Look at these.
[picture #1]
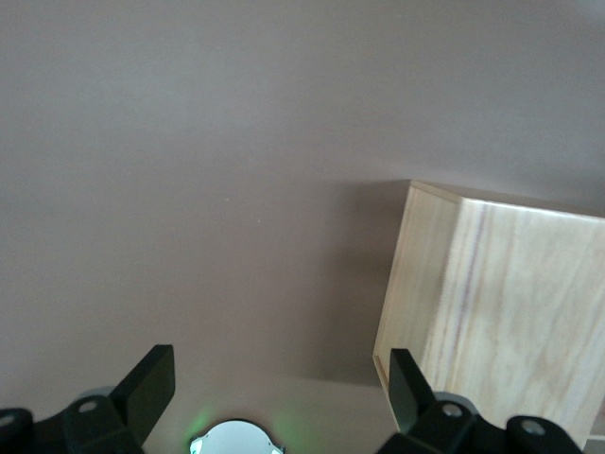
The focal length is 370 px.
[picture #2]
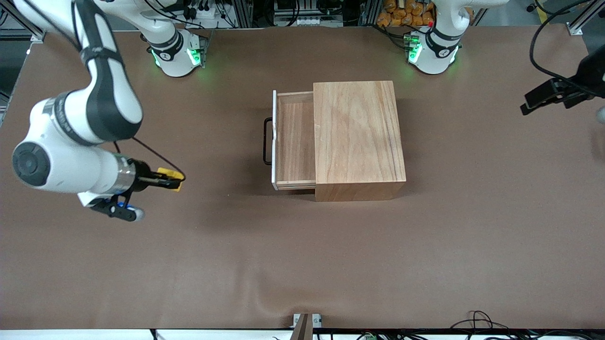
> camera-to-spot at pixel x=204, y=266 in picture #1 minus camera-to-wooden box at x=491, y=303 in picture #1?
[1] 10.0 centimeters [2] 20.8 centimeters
[2] 20.8 centimeters
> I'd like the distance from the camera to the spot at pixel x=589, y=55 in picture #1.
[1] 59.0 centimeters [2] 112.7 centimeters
[1] 59.0 centimeters
